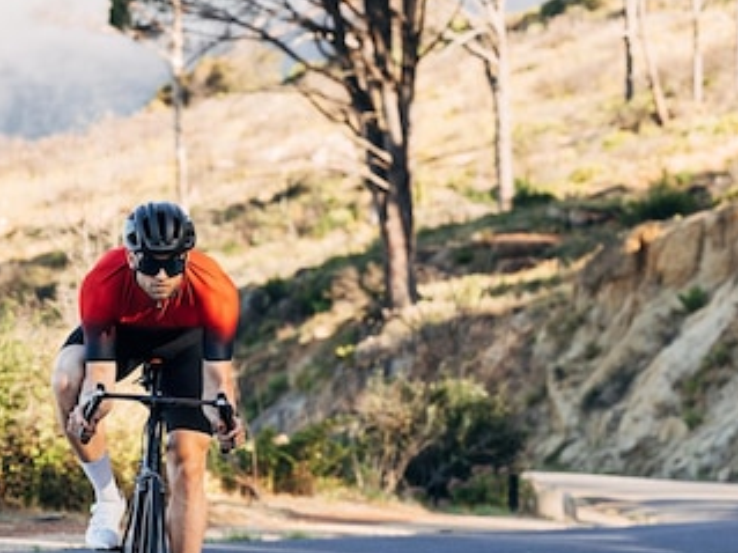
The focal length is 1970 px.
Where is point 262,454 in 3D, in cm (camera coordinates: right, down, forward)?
(-132, 220, 2434)

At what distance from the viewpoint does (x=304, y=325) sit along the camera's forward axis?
166 feet

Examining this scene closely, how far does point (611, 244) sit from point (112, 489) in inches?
1460

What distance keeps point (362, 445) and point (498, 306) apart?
1929 cm

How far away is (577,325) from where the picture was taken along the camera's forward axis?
4375cm

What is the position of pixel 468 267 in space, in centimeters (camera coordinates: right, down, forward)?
(251, -23, 4983)

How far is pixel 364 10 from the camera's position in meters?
38.6

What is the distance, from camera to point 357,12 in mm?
38304

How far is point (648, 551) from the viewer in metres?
16.7

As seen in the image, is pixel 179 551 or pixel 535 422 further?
pixel 535 422

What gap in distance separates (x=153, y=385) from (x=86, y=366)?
0.39 metres

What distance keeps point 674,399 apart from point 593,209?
1493 centimetres

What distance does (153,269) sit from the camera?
23.5 ft

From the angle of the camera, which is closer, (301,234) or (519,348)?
(519,348)

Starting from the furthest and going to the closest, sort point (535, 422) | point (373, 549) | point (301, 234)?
1. point (301, 234)
2. point (535, 422)
3. point (373, 549)

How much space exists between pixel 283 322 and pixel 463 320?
8.70 meters

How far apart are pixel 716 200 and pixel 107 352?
39927mm

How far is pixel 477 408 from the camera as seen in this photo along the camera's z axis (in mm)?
27518

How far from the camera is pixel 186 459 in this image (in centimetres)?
748

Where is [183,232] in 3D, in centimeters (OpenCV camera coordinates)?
(-66, -16, 707)

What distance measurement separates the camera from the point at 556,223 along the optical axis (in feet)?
171

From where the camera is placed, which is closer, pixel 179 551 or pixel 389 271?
pixel 179 551

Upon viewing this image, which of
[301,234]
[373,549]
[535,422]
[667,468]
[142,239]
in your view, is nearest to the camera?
[142,239]
